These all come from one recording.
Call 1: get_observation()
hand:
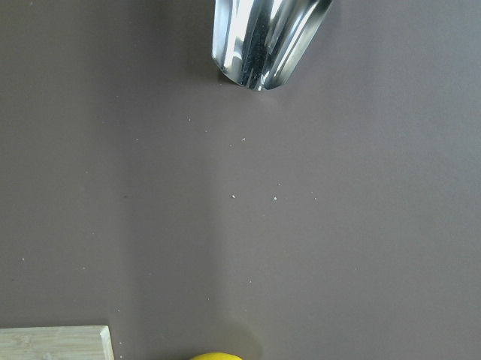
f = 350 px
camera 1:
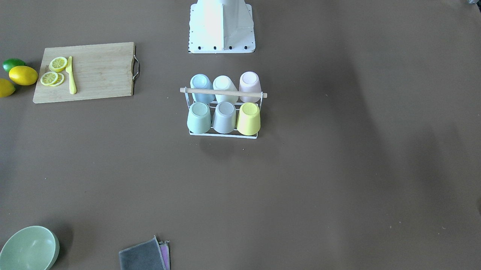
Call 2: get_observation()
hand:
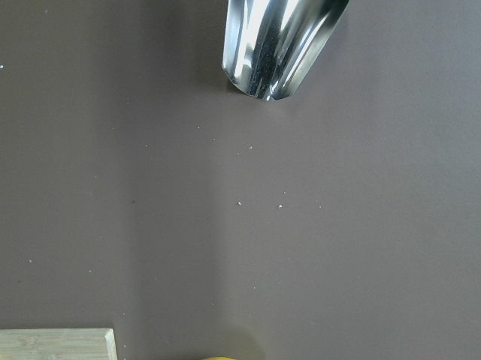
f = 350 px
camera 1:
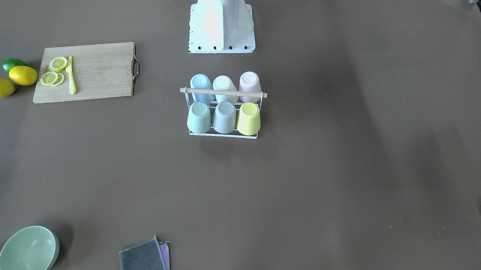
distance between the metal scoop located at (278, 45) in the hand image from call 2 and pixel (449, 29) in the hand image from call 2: 15.5 cm
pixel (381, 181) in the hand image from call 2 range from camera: 33.0 cm
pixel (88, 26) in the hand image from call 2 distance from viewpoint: 33.3 cm
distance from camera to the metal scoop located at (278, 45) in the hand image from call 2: 29.5 cm
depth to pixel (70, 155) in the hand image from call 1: 34.5 cm
